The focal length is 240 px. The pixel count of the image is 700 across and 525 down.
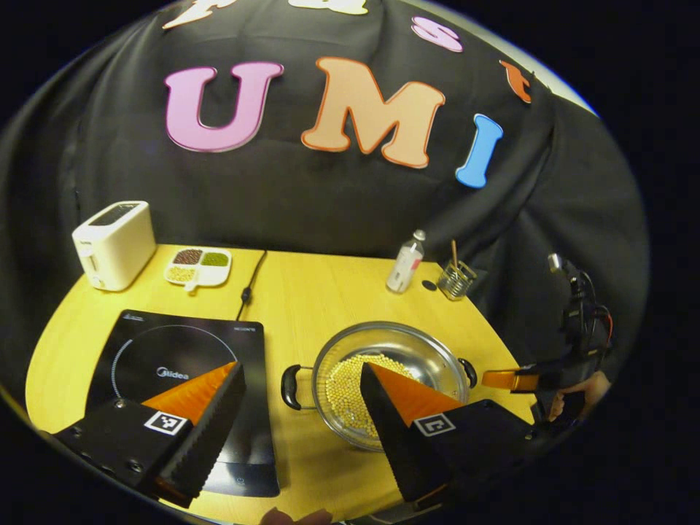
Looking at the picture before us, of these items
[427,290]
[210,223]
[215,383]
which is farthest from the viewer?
[427,290]

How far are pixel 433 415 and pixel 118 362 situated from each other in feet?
1.258

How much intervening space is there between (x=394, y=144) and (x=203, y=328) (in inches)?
24.63

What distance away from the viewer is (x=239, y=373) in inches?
4.66

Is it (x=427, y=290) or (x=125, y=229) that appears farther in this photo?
(x=427, y=290)

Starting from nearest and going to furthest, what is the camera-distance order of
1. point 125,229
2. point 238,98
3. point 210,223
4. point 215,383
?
point 215,383
point 125,229
point 238,98
point 210,223

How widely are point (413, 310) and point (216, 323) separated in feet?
1.517

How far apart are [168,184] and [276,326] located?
1.641 feet

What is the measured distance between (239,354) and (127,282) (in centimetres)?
35.6

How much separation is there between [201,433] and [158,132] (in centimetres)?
68.6

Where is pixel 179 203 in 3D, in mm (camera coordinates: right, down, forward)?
(-443, -185, 477)

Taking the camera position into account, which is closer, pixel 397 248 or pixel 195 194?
pixel 195 194

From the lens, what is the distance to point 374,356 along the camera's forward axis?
38.9 cm

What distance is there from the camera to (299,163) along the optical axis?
0.512 meters

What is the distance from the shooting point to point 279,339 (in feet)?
1.282

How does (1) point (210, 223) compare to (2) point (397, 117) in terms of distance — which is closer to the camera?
(2) point (397, 117)

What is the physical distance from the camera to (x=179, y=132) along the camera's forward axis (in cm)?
37.0

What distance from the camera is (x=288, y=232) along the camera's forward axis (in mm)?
624

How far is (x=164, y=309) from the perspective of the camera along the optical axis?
13.76 inches

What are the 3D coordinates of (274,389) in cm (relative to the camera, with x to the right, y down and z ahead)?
(-10.6, 22.5, 29.6)

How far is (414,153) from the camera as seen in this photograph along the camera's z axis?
0.555 metres

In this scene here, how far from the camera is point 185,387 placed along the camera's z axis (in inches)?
3.18

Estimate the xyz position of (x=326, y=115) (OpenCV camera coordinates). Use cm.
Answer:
(-3.4, -38.7, 44.0)
